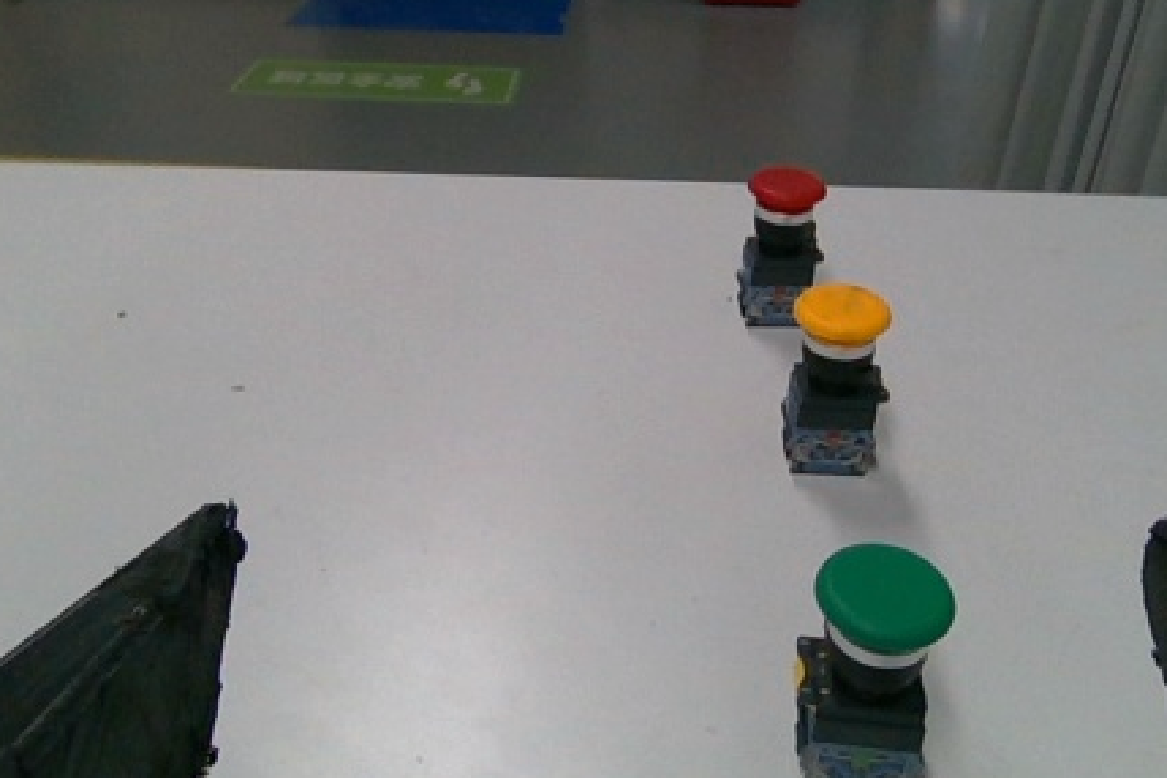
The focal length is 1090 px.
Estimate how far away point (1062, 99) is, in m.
1.686
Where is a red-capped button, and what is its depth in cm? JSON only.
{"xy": [782, 189], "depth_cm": 52.3}
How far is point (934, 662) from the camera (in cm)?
36.9
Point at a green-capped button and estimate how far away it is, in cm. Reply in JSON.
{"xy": [885, 597], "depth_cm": 29.1}
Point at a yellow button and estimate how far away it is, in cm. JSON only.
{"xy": [841, 314], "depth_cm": 42.1}
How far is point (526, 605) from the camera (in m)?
0.391
